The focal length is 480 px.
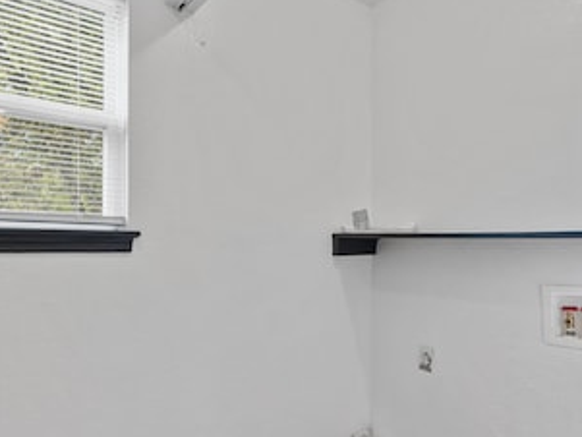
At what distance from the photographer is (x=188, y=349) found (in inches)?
73.7

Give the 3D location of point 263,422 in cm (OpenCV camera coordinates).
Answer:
(-12, 90, 208)

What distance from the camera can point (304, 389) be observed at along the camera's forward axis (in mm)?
2224

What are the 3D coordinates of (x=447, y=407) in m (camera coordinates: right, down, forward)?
(0.70, 0.85, 2.13)

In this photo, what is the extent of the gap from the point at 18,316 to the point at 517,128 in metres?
1.95

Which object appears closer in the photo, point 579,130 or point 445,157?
point 579,130

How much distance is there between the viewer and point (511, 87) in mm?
1961

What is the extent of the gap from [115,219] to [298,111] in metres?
1.01

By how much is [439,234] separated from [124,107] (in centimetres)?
135

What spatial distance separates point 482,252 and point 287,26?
135cm

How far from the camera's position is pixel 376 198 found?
253 centimetres

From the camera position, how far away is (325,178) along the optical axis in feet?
7.73

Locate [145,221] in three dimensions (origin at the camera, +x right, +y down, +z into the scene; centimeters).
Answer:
(-55, 1, 179)

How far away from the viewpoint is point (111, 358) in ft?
5.52

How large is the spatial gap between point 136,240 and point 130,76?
0.61 metres

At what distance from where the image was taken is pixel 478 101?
208cm

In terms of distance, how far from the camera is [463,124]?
214 cm

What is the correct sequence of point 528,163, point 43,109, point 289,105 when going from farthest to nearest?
1. point 289,105
2. point 528,163
3. point 43,109

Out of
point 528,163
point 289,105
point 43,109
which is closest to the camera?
point 43,109

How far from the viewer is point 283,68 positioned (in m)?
2.23

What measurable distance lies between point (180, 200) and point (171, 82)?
460 millimetres
